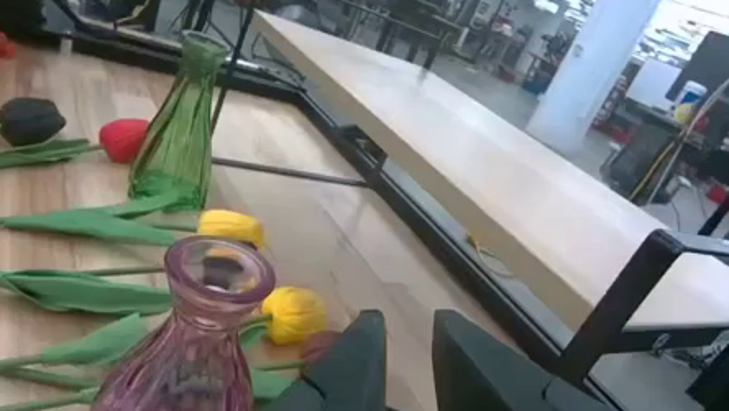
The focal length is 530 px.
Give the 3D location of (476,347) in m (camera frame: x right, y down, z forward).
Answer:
(0.018, 0.023, 0.084)

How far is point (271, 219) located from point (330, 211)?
0.078m

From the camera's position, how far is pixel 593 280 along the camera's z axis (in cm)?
20.3

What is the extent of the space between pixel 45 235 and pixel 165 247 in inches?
2.86

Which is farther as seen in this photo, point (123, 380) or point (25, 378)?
point (25, 378)

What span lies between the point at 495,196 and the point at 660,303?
83mm

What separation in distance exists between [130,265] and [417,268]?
0.256m

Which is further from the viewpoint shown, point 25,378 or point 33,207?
point 33,207

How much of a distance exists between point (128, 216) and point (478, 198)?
0.245m

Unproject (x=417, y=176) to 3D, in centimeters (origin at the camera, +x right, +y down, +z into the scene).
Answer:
(2.6, -1.4, 26.4)

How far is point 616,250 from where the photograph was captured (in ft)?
0.831

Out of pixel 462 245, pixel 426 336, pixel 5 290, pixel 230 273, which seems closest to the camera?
pixel 230 273

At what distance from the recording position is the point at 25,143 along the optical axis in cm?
40.0

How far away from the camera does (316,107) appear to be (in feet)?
2.548

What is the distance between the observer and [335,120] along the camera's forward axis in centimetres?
74.0

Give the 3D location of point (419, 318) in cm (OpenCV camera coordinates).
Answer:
(4.4, 9.0, 41.8)

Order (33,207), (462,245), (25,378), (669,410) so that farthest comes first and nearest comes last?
1. (669,410)
2. (462,245)
3. (33,207)
4. (25,378)

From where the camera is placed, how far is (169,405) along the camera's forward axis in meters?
0.180

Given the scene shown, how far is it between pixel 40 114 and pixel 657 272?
42.6 centimetres

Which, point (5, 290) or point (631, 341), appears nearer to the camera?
point (631, 341)

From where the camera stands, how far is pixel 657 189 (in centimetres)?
318.8

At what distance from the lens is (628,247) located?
0.268m

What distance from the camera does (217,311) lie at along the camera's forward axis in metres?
0.171
